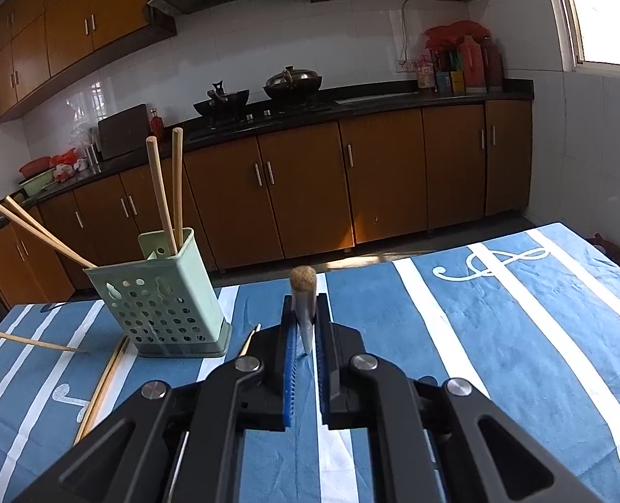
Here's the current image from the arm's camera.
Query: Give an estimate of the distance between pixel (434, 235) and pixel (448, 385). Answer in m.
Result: 1.72
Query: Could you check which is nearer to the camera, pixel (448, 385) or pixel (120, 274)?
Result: pixel (448, 385)
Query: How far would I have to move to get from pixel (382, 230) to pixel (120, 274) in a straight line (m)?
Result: 1.44
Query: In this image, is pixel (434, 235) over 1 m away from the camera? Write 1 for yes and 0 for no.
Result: 1
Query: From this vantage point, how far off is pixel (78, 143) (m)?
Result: 1.64
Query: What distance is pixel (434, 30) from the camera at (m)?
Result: 1.45
